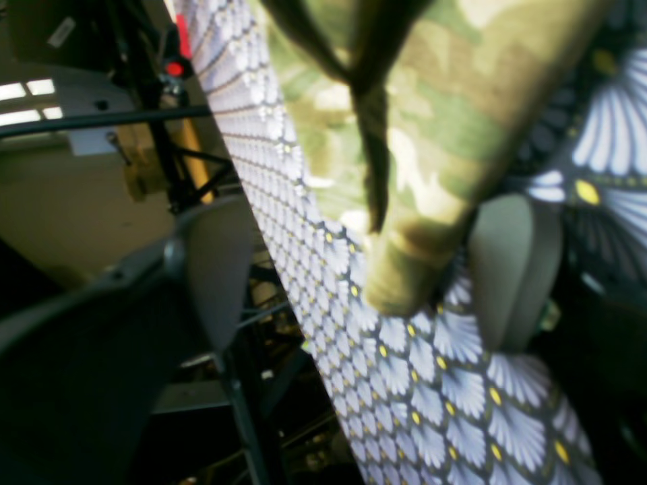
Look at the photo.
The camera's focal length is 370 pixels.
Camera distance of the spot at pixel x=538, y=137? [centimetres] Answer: about 9.3 cm
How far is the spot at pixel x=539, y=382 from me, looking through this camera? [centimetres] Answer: about 11.6 cm
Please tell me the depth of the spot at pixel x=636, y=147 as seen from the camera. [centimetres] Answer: about 7.1 cm
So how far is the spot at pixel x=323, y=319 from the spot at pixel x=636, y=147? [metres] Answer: about 0.287 m
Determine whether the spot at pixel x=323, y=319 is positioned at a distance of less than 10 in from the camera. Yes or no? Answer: no
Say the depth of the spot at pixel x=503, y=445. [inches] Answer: about 5.6 in
